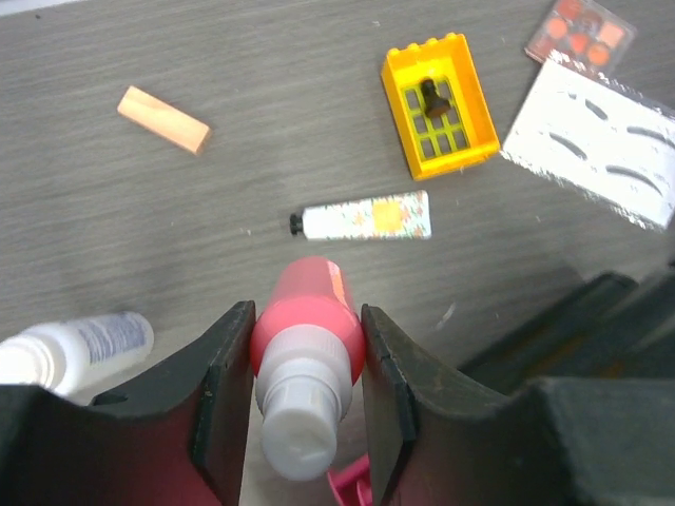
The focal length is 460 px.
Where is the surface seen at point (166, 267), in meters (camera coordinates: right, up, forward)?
(-0.142, -0.012, 0.368)

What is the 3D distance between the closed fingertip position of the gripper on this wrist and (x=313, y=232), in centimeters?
21.4

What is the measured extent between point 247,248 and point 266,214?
0.03m

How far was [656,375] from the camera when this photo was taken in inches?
8.35

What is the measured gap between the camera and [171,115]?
1.189 ft

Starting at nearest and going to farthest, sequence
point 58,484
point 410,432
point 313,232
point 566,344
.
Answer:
point 58,484
point 410,432
point 566,344
point 313,232

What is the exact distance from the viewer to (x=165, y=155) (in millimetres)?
374

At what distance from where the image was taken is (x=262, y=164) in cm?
37.9

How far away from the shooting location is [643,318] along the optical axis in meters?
0.27

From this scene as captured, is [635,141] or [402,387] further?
[635,141]

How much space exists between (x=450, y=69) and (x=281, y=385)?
14.15 inches

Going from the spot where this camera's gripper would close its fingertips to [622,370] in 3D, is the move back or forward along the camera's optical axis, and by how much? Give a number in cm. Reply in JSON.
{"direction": "forward", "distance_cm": 7.4}

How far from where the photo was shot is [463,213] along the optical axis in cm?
38.6

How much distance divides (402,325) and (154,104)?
27.1 centimetres

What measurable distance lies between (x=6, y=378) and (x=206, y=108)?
0.25 meters

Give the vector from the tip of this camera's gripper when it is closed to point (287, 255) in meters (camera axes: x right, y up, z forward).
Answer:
(-0.031, 0.017, 0.226)

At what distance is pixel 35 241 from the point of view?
1.190 feet

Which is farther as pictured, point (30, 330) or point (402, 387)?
point (30, 330)

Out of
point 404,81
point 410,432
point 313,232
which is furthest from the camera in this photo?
point 404,81

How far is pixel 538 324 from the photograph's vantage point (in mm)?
356

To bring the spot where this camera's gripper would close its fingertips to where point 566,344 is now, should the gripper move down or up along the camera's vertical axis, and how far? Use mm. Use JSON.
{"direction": "down", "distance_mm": 40}

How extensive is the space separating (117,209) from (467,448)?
1.247 feet

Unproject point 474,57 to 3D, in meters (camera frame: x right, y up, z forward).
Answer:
(0.116, 0.168, 0.396)

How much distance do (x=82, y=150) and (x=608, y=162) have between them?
0.44 meters

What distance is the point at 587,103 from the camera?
0.39 meters

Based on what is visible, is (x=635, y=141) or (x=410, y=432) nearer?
(x=410, y=432)

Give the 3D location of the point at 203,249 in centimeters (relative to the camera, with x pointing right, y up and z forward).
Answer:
(-11.1, 0.3, 37.1)
